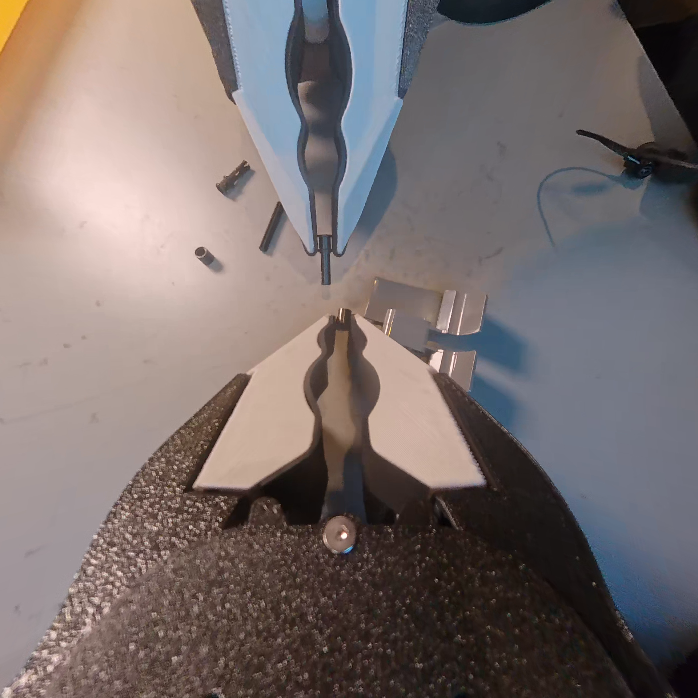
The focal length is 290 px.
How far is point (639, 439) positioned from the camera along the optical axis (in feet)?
0.44

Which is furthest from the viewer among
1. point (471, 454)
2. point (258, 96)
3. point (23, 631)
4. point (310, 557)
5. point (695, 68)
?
point (695, 68)

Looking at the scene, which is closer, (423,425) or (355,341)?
(423,425)

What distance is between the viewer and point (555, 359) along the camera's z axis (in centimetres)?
14.5

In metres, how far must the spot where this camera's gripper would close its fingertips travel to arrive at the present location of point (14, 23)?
0.34

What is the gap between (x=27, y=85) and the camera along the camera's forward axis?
20.3cm

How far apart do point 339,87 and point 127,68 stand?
0.488 ft

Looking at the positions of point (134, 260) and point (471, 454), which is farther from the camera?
point (134, 260)

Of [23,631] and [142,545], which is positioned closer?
[142,545]

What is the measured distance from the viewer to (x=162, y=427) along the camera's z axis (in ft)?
0.48

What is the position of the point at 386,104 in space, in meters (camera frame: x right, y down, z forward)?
(0.014, -0.095, 0.113)

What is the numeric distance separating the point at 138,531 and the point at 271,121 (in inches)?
5.33

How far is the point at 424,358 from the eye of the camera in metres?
0.14

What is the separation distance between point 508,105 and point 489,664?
25.0 cm

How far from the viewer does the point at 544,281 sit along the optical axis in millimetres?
154

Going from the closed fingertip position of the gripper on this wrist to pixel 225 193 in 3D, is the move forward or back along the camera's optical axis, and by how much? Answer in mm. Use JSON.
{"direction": "forward", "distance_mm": 22}

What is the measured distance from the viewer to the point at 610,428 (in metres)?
0.14

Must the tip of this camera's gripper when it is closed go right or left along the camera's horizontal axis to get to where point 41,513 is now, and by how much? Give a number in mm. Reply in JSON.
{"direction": "left", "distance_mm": 148}

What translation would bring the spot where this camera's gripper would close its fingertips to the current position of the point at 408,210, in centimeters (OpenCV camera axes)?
(3.4, -6.5, 1.5)

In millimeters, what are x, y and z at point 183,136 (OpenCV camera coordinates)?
(-106, -136, 187)

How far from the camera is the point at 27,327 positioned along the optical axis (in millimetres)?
163

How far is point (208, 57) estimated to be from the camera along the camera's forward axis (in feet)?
0.66

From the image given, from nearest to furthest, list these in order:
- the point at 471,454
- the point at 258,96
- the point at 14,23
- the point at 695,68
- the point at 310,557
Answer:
the point at 310,557 < the point at 471,454 < the point at 258,96 < the point at 695,68 < the point at 14,23

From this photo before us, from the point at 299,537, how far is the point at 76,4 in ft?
1.26

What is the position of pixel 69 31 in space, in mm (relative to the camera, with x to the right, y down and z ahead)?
(-202, -230, 212)

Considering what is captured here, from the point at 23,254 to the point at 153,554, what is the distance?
0.720 feet

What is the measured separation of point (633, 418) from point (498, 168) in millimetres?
149
